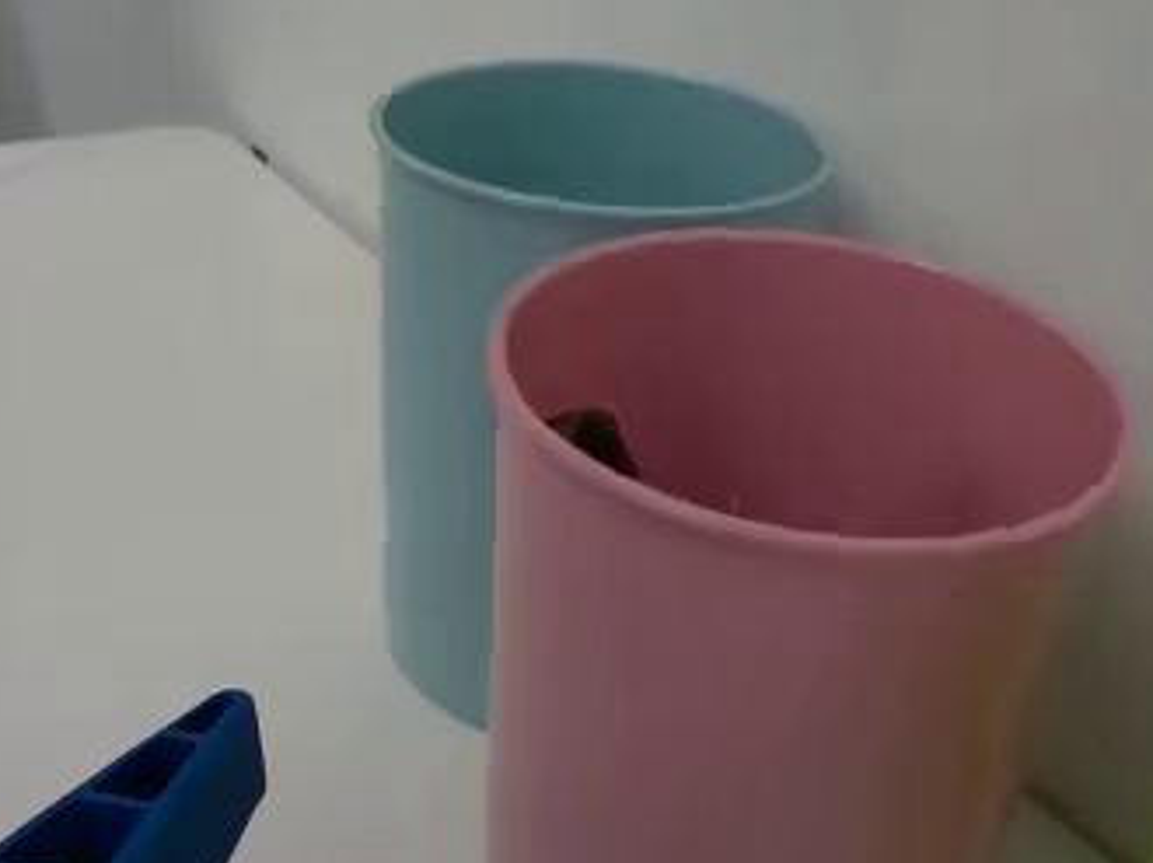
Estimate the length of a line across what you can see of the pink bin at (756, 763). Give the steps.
Physical size ≈ 13.8 cm
Opposite edges: (494, 705), (1032, 705)
Size in pixels = 1032 - 494 = 538 px
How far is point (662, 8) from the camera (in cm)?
61.1
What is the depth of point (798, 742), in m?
0.308
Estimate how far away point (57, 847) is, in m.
0.114
